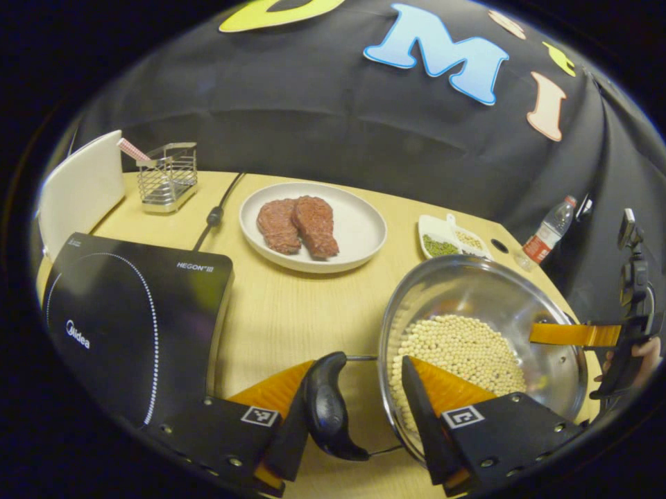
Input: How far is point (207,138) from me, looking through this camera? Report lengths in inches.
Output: approx. 16.3 in
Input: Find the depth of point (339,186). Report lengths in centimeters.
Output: approx. 52.7 cm
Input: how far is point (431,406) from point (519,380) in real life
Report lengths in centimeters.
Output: approx. 23.3 cm
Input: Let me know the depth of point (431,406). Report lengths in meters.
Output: approx. 0.070 m
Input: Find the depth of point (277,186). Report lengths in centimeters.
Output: approx. 38.4 cm
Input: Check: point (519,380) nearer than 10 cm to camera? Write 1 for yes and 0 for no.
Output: 0
